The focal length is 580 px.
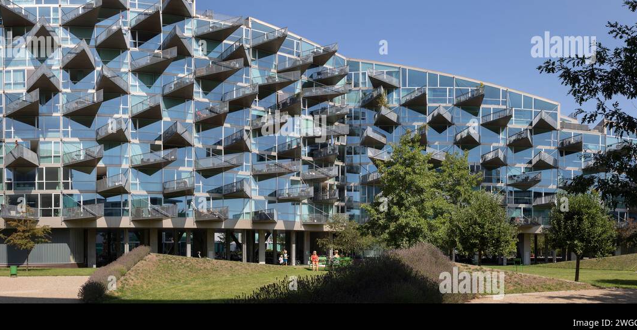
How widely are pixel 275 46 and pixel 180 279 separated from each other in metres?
28.9

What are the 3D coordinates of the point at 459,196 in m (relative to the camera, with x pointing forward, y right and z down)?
(48.05, 11.41, 2.51)

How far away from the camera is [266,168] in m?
50.4

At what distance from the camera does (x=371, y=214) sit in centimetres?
3397

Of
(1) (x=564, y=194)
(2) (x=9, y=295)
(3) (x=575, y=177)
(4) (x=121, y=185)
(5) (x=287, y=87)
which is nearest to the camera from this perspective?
(3) (x=575, y=177)

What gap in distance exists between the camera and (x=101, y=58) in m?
46.0

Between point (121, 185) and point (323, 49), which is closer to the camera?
point (121, 185)

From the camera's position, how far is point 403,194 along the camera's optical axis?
32668 mm

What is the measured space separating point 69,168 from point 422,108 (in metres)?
34.0

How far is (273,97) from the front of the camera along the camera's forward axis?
5327cm

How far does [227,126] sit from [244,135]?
1.64 m

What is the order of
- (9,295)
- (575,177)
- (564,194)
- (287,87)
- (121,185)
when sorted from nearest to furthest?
(575,177) → (9,295) → (564,194) → (121,185) → (287,87)

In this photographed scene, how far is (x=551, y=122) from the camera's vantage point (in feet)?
198

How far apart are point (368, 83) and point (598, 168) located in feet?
143

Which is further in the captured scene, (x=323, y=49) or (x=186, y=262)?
(x=323, y=49)

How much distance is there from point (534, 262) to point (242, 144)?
35.2 metres

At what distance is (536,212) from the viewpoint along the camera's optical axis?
6053cm

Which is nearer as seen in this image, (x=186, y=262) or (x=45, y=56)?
(x=186, y=262)

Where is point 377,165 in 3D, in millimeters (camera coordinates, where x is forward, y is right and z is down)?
(39147, 3943, 15)

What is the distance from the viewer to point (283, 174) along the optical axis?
52405mm

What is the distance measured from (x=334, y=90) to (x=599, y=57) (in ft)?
133

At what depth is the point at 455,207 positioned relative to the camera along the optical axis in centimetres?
4160

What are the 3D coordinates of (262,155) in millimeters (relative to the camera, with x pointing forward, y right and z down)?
(51576, -5001, -884)
